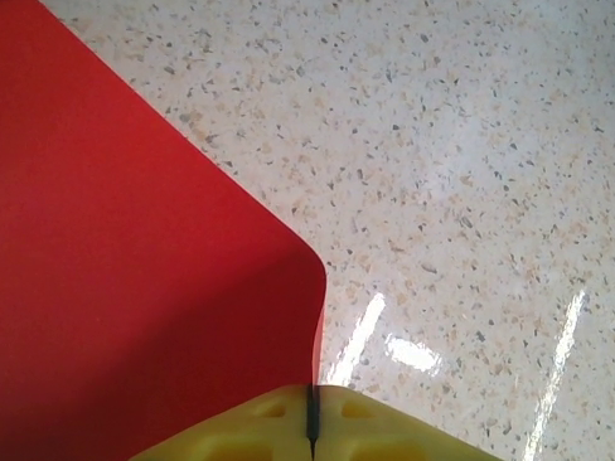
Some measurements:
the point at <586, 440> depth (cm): 17.8
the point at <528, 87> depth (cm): 21.8
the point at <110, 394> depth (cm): 11.5
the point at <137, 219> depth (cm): 12.9
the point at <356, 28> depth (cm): 18.5
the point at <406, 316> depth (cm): 16.0
